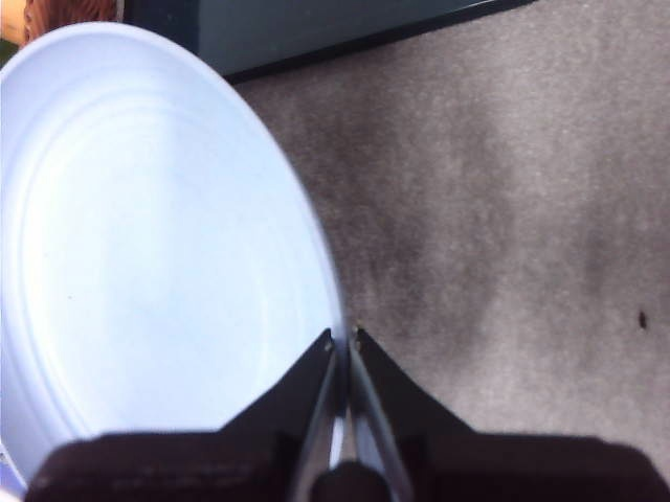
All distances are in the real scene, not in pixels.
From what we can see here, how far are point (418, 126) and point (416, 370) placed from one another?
10.4 centimetres

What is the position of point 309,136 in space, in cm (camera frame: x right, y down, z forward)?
(-1.7, -5.6, 23.4)

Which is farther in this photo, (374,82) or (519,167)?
(374,82)

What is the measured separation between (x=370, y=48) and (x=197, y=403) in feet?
0.562

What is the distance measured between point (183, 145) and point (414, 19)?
0.368 ft

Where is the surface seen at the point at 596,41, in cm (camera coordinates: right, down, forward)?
(9.0, -7.4, 16.8)

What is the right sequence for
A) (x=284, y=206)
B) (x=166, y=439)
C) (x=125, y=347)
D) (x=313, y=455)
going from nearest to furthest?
(x=166, y=439) < (x=313, y=455) < (x=284, y=206) < (x=125, y=347)

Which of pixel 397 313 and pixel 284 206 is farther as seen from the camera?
pixel 397 313

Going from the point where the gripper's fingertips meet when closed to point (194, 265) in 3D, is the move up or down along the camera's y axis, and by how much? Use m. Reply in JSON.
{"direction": "up", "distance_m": 0.024}

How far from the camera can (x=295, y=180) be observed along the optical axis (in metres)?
0.124

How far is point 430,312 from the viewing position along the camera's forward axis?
0.193 meters

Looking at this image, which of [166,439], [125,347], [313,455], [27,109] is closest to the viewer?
[166,439]

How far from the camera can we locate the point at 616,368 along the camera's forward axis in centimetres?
15.7

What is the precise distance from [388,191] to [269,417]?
14.0 centimetres

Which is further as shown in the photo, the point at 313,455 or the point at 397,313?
the point at 397,313

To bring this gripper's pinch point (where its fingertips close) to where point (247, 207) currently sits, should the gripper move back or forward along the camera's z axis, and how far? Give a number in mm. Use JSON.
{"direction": "forward", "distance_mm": 33}

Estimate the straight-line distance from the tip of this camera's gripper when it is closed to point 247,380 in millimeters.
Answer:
59

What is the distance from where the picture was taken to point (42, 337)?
0.695ft

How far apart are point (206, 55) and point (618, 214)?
228mm

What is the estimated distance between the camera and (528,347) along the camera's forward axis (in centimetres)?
17.2

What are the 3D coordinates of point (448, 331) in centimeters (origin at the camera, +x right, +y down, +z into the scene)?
(4.2, 3.2, 18.8)

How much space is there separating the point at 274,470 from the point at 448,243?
14.5 centimetres

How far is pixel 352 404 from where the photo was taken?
4.66 inches

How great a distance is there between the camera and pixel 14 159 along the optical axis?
0.188m

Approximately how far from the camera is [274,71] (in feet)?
0.816

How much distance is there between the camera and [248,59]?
25.4 centimetres

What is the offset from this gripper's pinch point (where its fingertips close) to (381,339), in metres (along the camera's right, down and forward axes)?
(0.015, 0.009, 0.080)
